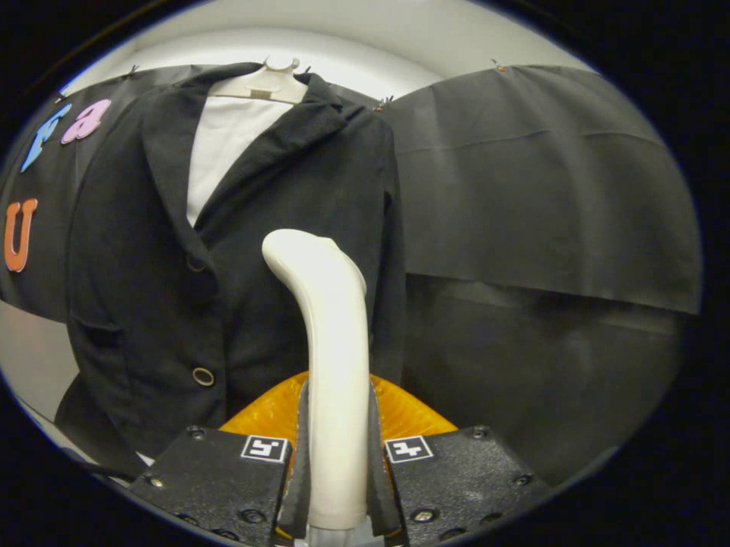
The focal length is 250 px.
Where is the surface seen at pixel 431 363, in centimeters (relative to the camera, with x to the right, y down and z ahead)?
(15.2, 22.7, 49.7)

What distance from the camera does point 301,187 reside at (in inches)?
8.70

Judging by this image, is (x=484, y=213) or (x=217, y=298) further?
(x=484, y=213)

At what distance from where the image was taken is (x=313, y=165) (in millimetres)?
225

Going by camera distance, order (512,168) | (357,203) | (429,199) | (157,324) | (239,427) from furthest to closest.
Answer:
(429,199) > (512,168) > (357,203) > (157,324) > (239,427)

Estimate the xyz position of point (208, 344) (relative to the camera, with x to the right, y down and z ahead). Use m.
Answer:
(-0.141, 0.074, 0.180)

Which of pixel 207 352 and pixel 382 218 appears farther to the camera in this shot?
pixel 382 218

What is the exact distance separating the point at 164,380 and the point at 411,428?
23.0cm

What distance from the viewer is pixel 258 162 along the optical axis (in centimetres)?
18.9

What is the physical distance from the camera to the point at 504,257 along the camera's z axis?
1.333 ft

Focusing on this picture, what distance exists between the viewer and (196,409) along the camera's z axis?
0.162m

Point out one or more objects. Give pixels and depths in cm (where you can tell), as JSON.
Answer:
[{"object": "black cloth wall", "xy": [534, 190], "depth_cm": 35.1}, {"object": "single pale hanger", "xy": [267, 82]}]

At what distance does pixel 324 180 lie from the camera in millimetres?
232

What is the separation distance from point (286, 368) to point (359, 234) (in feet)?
0.582

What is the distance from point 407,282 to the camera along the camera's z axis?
0.585 meters

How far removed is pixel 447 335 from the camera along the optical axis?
48.3cm

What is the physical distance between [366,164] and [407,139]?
49.4cm

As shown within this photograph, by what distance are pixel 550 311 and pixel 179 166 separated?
554 millimetres
